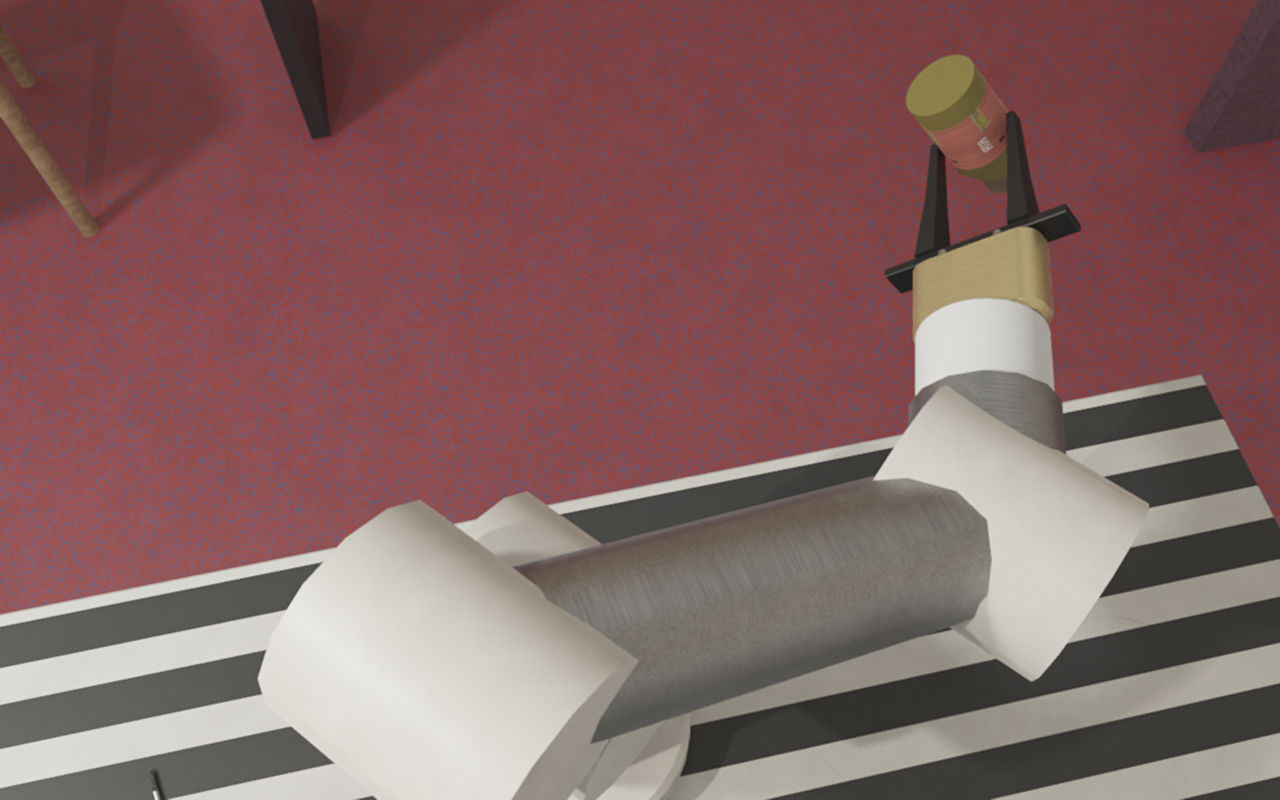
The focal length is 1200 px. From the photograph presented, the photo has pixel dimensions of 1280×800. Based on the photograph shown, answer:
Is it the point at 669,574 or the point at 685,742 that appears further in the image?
the point at 685,742

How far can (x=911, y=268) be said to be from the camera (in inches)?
28.05

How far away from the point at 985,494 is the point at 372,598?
28.4cm

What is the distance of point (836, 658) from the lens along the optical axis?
0.531m

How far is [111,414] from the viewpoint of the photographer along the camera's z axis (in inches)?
71.40

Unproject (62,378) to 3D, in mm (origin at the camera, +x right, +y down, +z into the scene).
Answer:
(-891, -33, 1845)

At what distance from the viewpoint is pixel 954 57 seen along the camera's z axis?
0.723 metres

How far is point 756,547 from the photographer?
1.679 feet

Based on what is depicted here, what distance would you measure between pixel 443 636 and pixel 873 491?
0.218 meters

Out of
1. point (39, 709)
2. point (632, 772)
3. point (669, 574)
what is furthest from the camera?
point (39, 709)

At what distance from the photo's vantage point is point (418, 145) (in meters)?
2.062

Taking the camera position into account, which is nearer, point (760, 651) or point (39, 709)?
point (760, 651)

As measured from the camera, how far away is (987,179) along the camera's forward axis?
757mm

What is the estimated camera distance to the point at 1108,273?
1.917 meters

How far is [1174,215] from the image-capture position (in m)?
1.971

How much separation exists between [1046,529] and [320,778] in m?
0.454

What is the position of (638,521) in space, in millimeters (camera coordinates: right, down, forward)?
(-1, 82, 806)

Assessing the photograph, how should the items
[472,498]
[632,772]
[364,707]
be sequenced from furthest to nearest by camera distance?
[472,498]
[632,772]
[364,707]

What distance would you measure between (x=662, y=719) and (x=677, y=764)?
0.704 feet

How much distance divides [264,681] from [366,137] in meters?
1.738

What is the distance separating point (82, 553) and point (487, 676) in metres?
1.476

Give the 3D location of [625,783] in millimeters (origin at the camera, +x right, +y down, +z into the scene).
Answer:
(-8, 221, 689)
